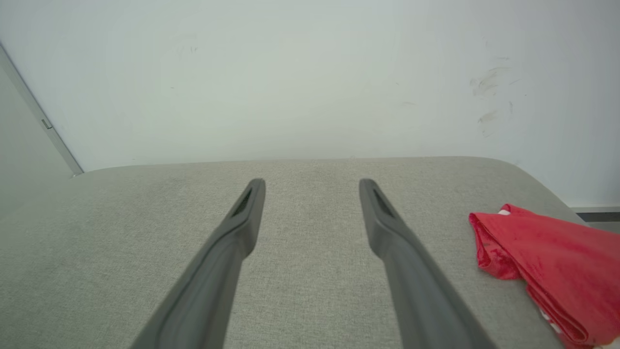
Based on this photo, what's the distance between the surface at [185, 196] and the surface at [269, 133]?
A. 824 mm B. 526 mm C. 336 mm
C. 336 mm
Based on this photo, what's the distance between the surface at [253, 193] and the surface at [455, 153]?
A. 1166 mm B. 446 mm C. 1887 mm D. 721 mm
D. 721 mm
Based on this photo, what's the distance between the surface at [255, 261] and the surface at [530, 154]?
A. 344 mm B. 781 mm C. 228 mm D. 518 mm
B. 781 mm
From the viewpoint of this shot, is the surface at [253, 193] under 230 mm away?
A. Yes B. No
A. Yes
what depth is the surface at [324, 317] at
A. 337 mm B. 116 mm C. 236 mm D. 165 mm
C. 236 mm
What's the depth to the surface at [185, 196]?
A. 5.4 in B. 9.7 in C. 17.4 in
C. 17.4 in
